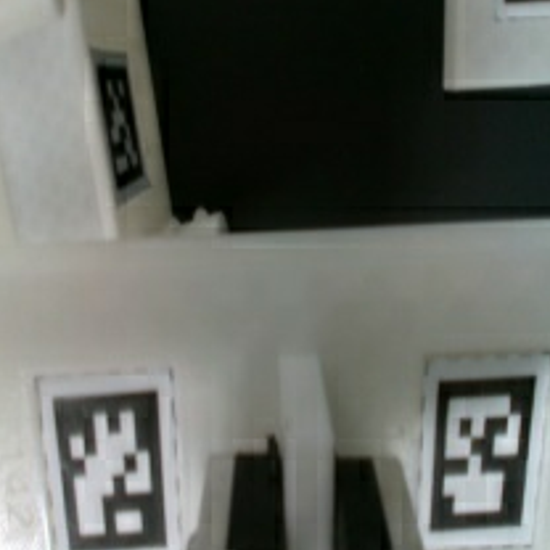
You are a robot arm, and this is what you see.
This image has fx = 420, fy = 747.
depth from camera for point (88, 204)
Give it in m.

Approx. 0.165 m.

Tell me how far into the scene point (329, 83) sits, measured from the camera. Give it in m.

Approx. 0.152 m.

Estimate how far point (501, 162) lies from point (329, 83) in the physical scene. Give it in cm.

Approx. 6.5 cm.

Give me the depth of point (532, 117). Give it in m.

Approx. 0.149 m.

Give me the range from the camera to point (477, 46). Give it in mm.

Approx. 136 mm.

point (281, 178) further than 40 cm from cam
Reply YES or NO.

NO.

